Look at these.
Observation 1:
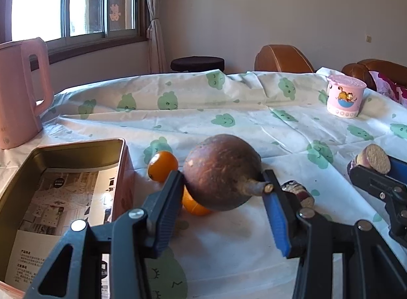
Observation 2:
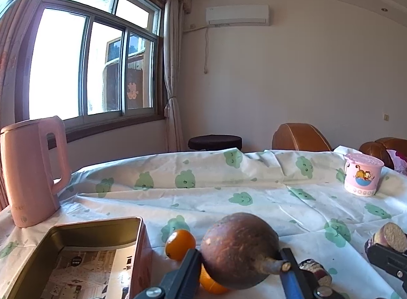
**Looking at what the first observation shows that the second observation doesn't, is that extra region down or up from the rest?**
down

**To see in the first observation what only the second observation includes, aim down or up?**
up

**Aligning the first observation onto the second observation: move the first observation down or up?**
down

